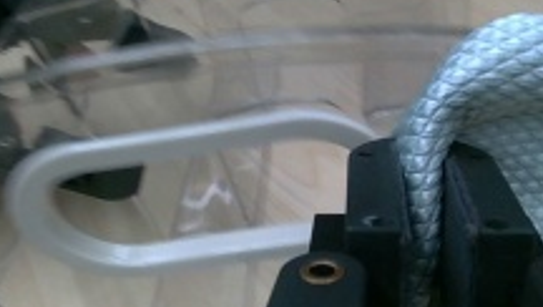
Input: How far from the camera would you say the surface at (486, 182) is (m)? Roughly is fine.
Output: About 0.08 meters.
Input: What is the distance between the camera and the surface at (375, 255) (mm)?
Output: About 72 millimeters.
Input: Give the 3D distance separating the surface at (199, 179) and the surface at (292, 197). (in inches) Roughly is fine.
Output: About 2 inches.
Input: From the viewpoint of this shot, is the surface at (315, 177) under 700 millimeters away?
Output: Yep.
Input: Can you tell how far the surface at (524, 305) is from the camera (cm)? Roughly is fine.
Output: About 6 centimeters.
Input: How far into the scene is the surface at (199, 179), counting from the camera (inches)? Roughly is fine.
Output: About 12 inches.
